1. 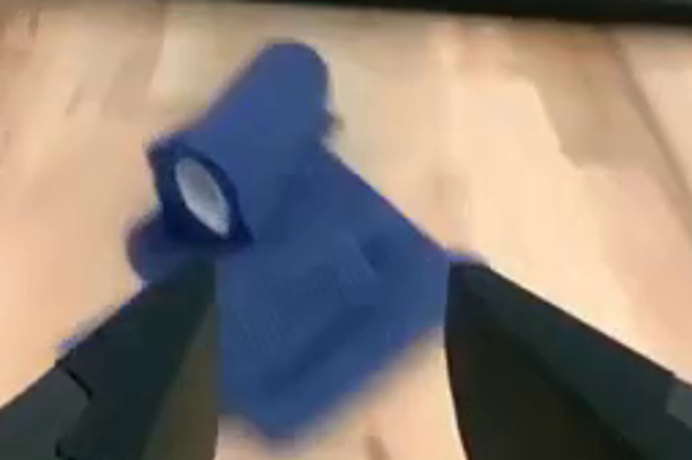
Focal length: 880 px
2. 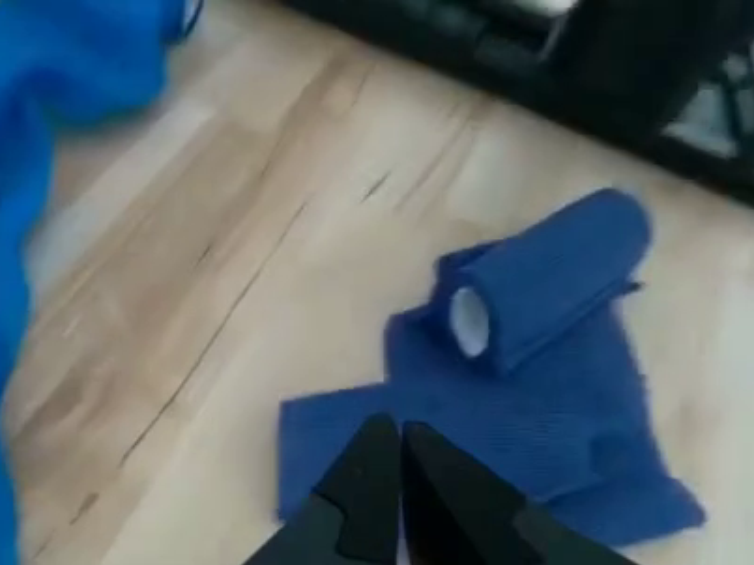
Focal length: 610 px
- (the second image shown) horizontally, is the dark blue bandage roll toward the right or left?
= right
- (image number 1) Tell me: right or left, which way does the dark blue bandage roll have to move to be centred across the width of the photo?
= right
